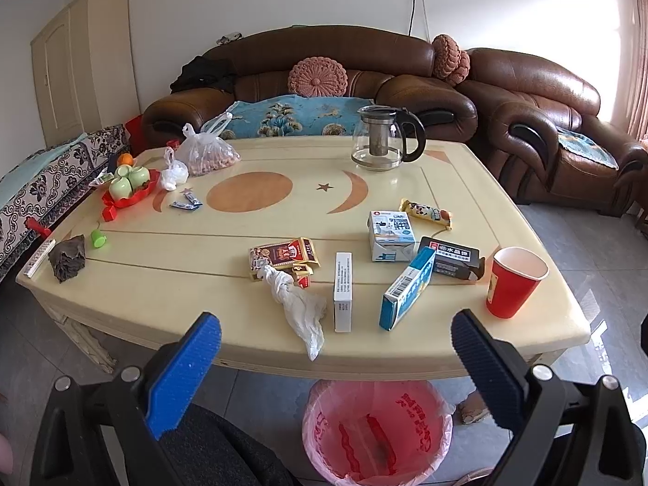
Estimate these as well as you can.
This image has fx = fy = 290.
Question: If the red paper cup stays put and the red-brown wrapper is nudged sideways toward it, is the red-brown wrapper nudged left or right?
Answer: right

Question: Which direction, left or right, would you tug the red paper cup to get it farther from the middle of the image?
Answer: right

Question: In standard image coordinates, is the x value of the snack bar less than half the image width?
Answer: no

